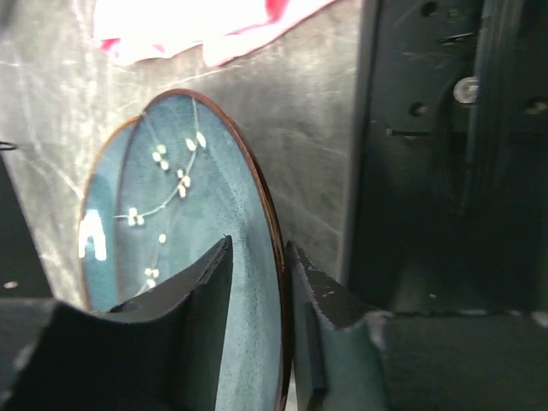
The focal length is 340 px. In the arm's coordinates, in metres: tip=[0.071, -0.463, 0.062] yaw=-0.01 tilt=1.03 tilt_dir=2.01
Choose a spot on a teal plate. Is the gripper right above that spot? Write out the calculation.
Teal plate: at (175, 184)
Spot straight below the gripper: (267, 246)
Gap right in the image ≈ -0.086 m
Gap up in the image ≈ 0.032 m
Image right, in the arm's axes = (cos(yaw), sin(yaw)) = (cos(-0.01), sin(-0.01)) = (1.000, -0.010)
Image up, in the arm's axes = (-sin(yaw), cos(yaw)) = (0.010, 1.000)
Move = gap right · image right + gap up · image up = -0.086 · (1.000, -0.010) + 0.032 · (0.010, 1.000) = (-0.086, 0.033) m
Target = tip + move = (0.071, -0.463) + (-0.086, 0.033) = (-0.015, -0.430) m
Length of the move = √((-0.086)² + 0.033²) = 0.092 m
Lined up (within 0.02 m)? 0.092 ≥ 0.02, so no
